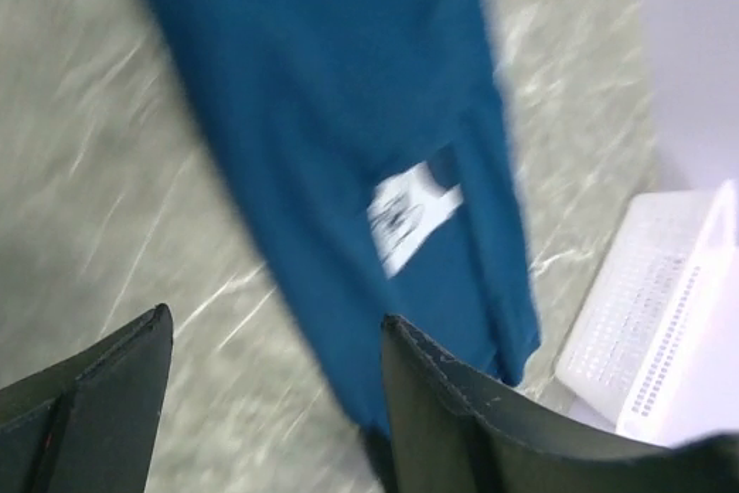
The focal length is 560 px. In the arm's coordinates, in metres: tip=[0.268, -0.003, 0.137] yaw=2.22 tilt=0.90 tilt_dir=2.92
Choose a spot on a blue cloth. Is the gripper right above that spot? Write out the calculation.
Blue cloth: pixel (324, 33)
Where the gripper would land: (78, 223)
Error right in the image ≈ 0.135 m
Error up in the image ≈ 0.078 m
Image right, in the arm's axes = (cos(yaw), sin(yaw)) = (cos(2.22), sin(2.22)) = (-0.605, 0.797)
Image up, in the arm's axes = (-sin(yaw), cos(yaw)) = (-0.797, -0.605)
Move = error right * image right + error up * image up = 0.135 * (-0.605, 0.797) + 0.078 * (-0.797, -0.605) = (-0.144, 0.060) m
Goal = tip + move = (0.268, -0.003) + (-0.144, 0.060) = (0.124, 0.057) m
Distance to move = sqrt((-0.144)^2 + 0.060^2) = 0.156 m
Lined up (within 0.02 m)? 0.156 >= 0.02, so no
